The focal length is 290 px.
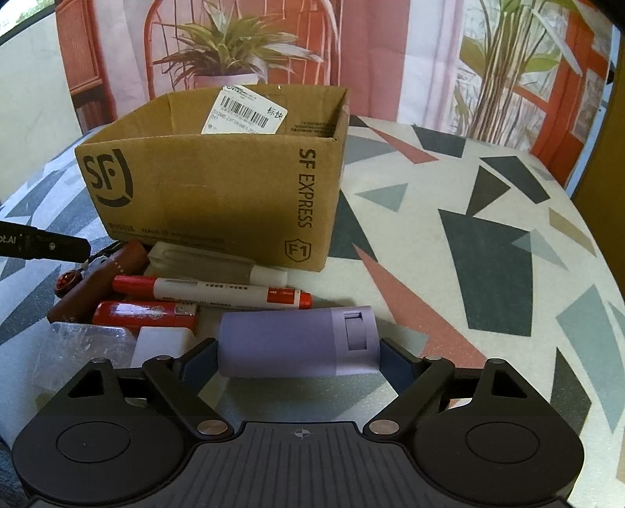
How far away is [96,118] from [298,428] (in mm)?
865

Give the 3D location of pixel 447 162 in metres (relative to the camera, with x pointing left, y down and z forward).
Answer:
(-0.207, -0.154, 0.349)

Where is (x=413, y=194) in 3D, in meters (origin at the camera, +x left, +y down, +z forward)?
(-0.124, -0.085, 0.290)

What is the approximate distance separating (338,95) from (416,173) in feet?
0.47

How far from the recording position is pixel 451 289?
7.98 inches

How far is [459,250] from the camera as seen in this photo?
0.23 metres

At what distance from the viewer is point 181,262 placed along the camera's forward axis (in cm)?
20.8

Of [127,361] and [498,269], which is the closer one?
[127,361]

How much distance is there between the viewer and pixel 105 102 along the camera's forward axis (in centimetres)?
52.5

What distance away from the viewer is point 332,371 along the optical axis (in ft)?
0.44

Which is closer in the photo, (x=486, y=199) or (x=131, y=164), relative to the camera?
(x=131, y=164)

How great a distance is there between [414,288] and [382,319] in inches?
1.54

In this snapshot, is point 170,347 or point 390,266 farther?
point 390,266

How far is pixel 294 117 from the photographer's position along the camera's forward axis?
26.2 centimetres

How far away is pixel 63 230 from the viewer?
0.26 meters

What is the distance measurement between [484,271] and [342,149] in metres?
0.16

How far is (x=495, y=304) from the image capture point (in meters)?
0.19

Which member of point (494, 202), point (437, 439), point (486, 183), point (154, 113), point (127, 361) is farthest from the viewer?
point (486, 183)

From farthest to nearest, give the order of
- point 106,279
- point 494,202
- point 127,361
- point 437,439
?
point 494,202 → point 106,279 → point 127,361 → point 437,439

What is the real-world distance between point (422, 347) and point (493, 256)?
5.16 inches

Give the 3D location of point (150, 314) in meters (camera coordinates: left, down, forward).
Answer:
(0.096, 0.027, 0.171)

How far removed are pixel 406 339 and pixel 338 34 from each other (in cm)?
47.4

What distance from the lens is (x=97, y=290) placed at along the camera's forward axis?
185 mm
